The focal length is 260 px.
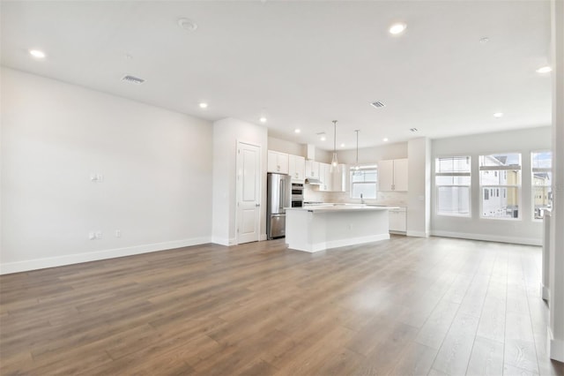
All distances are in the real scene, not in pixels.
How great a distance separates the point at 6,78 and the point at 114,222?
2628 millimetres

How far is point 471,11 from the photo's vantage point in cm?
248

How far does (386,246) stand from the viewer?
6.24m

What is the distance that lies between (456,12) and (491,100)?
3.08 metres

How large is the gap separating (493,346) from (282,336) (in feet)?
5.63

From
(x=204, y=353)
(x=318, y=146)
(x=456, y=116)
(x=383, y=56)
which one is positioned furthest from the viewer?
(x=318, y=146)

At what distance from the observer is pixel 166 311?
2.71m

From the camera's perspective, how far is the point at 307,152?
29.6 feet

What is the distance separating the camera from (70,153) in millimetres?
4395

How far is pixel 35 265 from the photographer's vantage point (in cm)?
407

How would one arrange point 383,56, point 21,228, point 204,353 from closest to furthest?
point 204,353, point 383,56, point 21,228

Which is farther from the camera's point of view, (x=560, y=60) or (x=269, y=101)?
(x=269, y=101)

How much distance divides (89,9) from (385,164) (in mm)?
8146

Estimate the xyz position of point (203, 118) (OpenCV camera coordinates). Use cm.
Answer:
(-190, -167, 635)

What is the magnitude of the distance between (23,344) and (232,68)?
3.62 meters

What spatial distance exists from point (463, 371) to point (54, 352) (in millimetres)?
2993

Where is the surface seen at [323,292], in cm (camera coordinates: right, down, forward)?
(52, 130, 327)

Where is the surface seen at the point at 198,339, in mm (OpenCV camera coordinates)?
(-691, 1253, 2184)

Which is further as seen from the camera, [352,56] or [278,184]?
[278,184]

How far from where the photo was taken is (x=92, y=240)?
15.2 feet

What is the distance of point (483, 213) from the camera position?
7332 millimetres

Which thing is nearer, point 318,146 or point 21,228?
point 21,228

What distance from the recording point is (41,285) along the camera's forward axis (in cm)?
340
